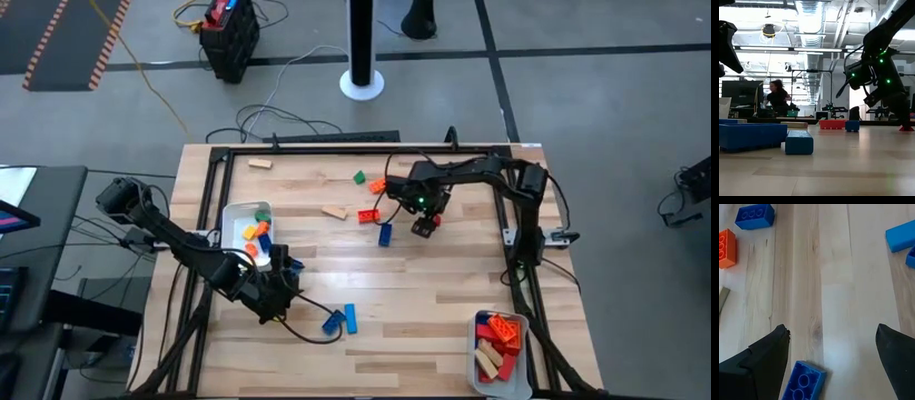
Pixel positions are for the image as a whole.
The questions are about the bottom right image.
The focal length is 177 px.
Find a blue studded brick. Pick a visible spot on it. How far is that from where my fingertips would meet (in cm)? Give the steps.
Where the fingertips would meet: at (832, 334), depth ≈ 11.0 cm
Blue studded brick: at (802, 381), depth ≈ 19.0 cm
Ahead = object depth - fingertip depth = 19.0 - 11.0 = 8.0 cm
Right of the fingertips ≈ -2.5 cm
Down from the fingertips ≈ 6.5 cm
Distance = √(ahead² + right² + down²) = √(8.0² + (-2.5)² + 6.5²) = 10.6 cm
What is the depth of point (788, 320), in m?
0.24
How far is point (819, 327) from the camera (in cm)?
22.0
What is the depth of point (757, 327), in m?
0.25
